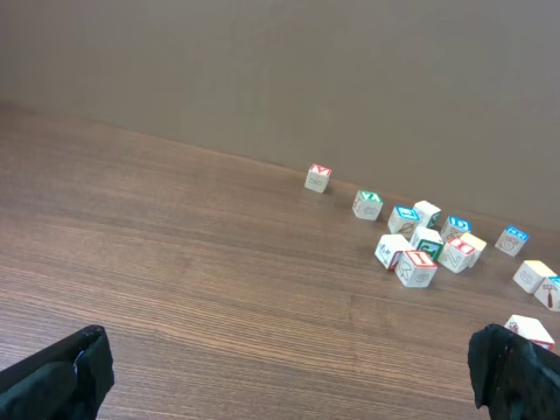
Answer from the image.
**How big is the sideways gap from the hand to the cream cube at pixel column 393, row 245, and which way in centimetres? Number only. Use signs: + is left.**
-11.1

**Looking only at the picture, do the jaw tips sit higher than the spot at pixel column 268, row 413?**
yes

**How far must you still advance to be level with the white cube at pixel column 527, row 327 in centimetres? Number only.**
20.8

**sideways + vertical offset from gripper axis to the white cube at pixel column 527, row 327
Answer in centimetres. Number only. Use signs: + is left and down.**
[-22.3, 18.9]

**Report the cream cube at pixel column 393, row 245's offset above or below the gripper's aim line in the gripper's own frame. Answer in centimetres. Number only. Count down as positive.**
15.8

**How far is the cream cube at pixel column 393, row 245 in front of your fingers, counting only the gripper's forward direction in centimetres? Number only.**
30.8

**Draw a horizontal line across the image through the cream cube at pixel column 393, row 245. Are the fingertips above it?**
no

